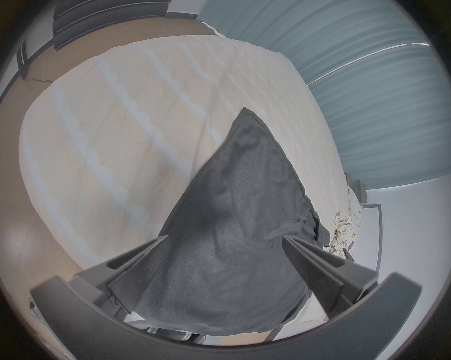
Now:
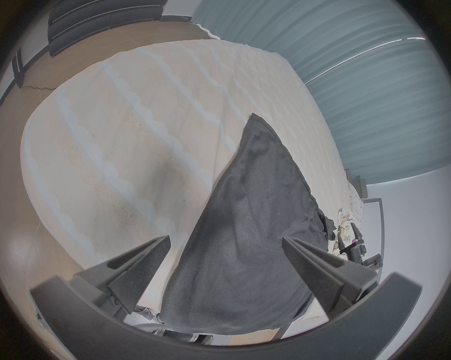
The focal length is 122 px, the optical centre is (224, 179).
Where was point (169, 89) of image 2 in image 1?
[157, 81]
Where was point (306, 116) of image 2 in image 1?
[305, 115]
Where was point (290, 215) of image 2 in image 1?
[280, 215]
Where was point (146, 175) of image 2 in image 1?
[125, 163]
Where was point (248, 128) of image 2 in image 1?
[237, 121]
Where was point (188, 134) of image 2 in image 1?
[171, 125]
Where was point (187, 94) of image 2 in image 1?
[175, 86]
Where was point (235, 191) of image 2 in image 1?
[216, 184]
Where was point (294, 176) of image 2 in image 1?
[286, 174]
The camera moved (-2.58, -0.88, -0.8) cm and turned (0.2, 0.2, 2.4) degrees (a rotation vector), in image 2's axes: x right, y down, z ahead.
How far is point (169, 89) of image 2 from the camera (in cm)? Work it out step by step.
Same point in image 1: (157, 81)
Lens distortion: too large to triangulate
Depth ~ 14.6 cm
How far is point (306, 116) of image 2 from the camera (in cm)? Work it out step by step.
Same point in image 1: (305, 115)
Lens distortion: too large to triangulate
Depth ~ 47.2 cm
